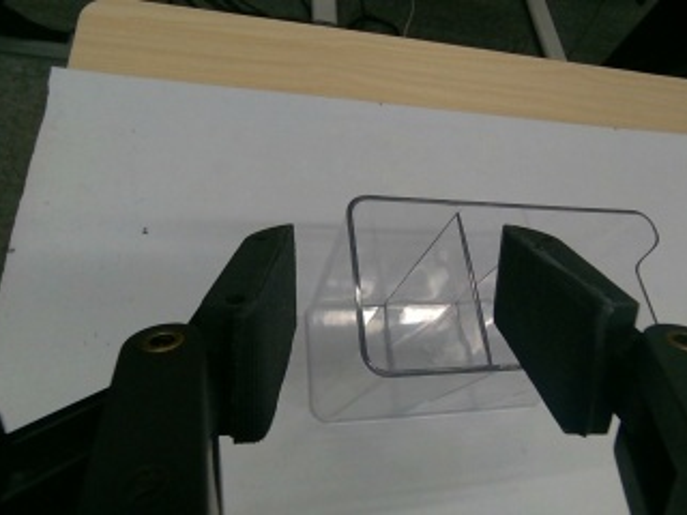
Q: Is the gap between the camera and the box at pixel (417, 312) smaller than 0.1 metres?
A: Nope.
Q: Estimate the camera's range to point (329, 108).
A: 31.2 centimetres.
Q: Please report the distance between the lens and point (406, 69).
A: 37.5 centimetres.
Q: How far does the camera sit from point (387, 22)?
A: 136.7 centimetres.
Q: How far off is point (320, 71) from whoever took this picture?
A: 35.4 centimetres.
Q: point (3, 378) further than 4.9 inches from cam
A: Yep.
